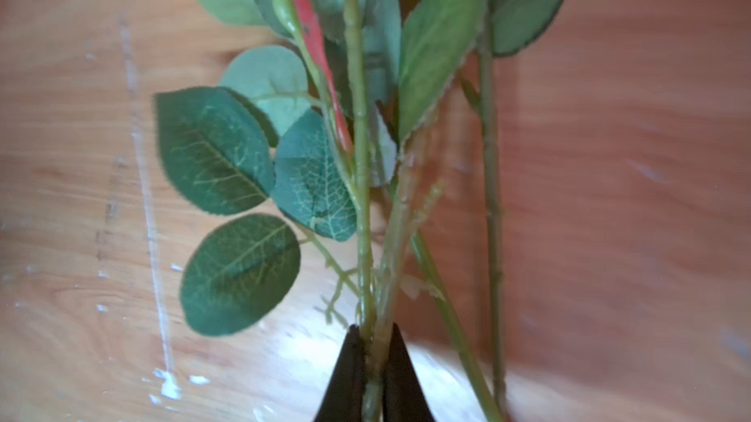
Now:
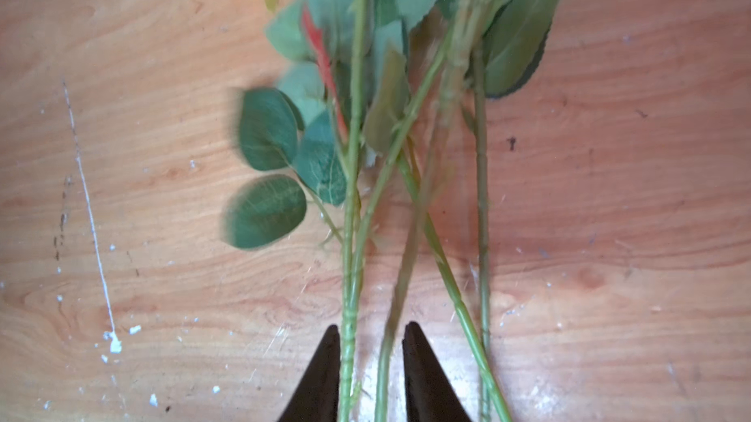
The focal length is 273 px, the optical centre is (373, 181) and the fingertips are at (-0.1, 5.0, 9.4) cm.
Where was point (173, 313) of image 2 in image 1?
[254, 378]
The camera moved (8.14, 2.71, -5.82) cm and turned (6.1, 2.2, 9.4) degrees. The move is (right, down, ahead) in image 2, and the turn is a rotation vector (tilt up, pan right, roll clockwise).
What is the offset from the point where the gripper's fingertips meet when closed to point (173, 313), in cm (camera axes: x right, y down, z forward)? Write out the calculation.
Same point in image 1: (254, 378)
Lens distortion: small
With the camera's turn undone = (254, 378) rotated by (-6.1, -2.2, -9.4) degrees = (270, 450)
Shift in y = 450 − 313 = 137 px
Pixels from centre = 450 − 181 = 269 px
Depth = (focal length × move down − pixels from centre × move ahead) ÷ shift = (273 × 2.71 − 269 × (-5.82)) ÷ 137 = (739.83 − (-1565.58)) ÷ 137 = 2305.41 ÷ 137 = 16.8 cm
Right of the camera ≈ -12.3 cm
Down from the camera ≈ 7.7 cm
Offset = (right, down, depth) − fingertips = (-12.3, 7.7, 16.8) − (-0.1, 5.0, 9.4) = (-12.2, 2.7, 7.4) cm
Would the fingertips close on that exact spot? no
